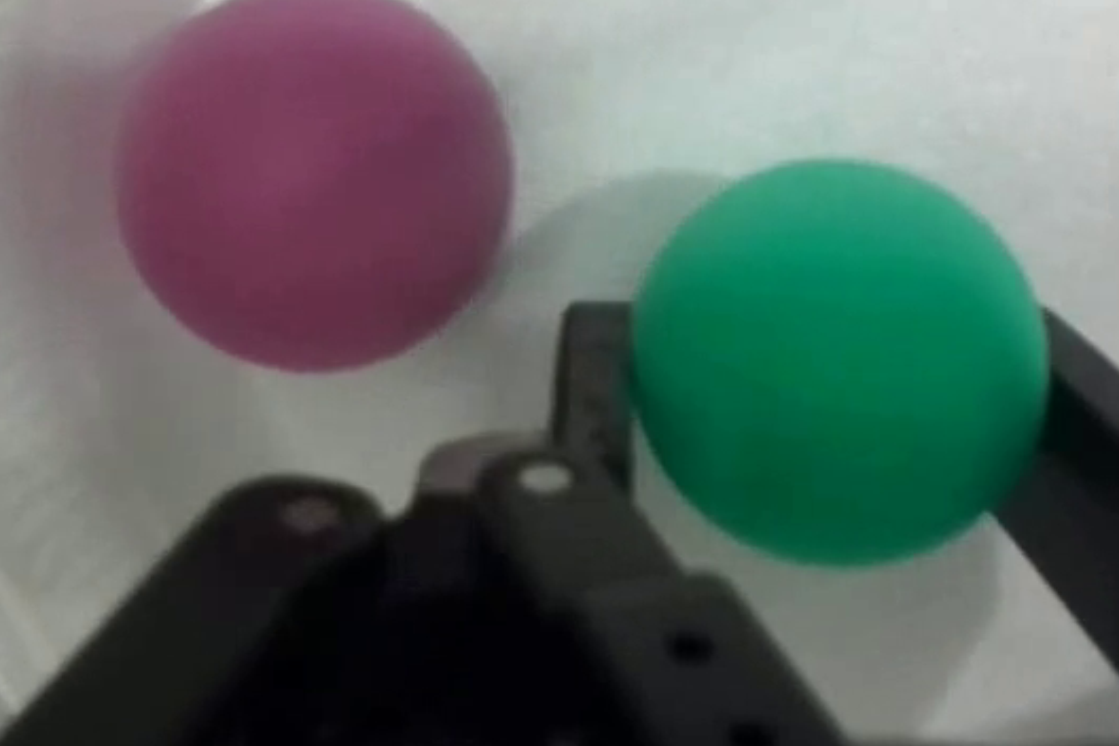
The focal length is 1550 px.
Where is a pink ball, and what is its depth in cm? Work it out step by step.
Pixel: (312, 183)
Endpoints: (115, 176), (511, 176)
Span in the image = 511 - 115 = 396 px
Actual span ~ 4.0 cm
Depth = focal length * actual span / span in the image = 1550 * 4.0 / 396 = 15.7 cm
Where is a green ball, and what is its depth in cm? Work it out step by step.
Pixel: (840, 363)
Endpoints: (634, 363), (1048, 363)
Span in the image = 1048 - 634 = 414 px
Actual span ~ 3.9 cm
Depth = focal length * actual span / span in the image = 1550 * 3.9 / 414 = 14.6 cm
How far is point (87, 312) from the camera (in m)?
0.174
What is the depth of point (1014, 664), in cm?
20.0
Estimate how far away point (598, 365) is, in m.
0.149
